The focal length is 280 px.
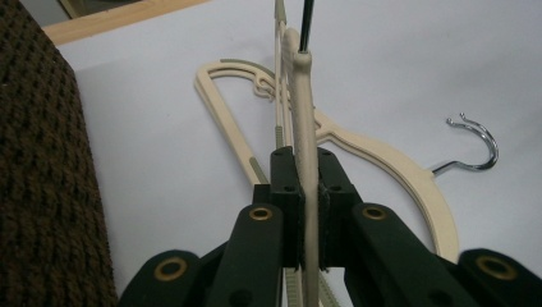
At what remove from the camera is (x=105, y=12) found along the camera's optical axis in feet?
1.347

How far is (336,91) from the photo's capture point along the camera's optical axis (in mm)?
285

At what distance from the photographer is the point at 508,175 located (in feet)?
0.745

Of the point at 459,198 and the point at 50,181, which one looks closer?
the point at 50,181

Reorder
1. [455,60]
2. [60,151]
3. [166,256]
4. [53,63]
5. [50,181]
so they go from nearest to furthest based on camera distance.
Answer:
[166,256], [50,181], [60,151], [53,63], [455,60]

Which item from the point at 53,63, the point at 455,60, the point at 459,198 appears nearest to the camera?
the point at 459,198

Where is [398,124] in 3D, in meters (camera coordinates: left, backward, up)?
(-0.119, -0.259, 0.027)

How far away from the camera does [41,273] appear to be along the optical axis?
123mm

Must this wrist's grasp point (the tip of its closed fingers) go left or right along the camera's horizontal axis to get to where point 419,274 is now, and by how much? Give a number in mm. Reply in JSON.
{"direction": "right", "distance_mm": 18}

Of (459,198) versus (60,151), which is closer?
(60,151)

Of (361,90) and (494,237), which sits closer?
(494,237)

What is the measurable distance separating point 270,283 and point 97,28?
1.502ft

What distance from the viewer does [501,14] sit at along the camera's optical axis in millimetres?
353

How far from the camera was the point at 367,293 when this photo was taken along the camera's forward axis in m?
0.065

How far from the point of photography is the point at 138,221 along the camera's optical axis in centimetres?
21.1

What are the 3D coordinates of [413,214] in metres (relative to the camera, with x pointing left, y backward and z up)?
(-0.109, -0.211, -0.046)

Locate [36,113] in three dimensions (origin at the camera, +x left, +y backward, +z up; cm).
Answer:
(15.5, -18.1, 2.7)

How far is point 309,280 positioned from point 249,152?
16.3 cm

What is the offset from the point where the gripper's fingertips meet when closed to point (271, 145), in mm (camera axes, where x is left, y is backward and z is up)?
(9, -135, 15)

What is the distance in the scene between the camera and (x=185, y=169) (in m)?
0.236

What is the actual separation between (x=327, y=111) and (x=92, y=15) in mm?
382

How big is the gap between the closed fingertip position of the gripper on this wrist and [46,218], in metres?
0.133

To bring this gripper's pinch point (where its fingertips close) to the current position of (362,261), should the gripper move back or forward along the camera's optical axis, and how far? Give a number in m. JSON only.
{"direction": "back", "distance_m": 0.048}

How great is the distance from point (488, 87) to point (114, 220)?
0.372m

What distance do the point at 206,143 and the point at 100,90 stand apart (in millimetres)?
142

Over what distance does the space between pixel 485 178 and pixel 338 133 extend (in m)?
0.124

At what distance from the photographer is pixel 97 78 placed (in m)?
0.302
